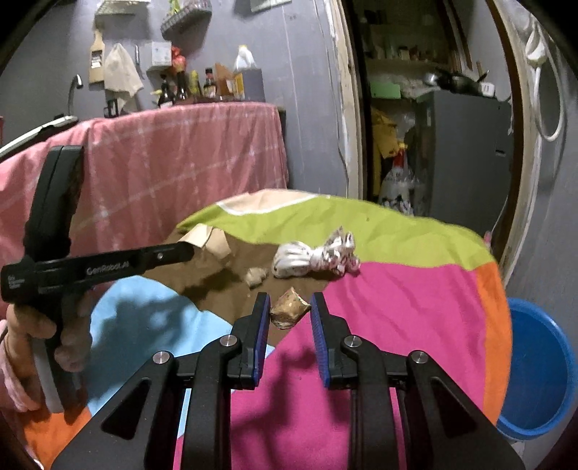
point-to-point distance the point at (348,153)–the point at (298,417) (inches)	29
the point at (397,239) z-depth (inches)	11
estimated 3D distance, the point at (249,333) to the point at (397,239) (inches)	10
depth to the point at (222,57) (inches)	26
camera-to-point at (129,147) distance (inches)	11
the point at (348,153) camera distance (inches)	27
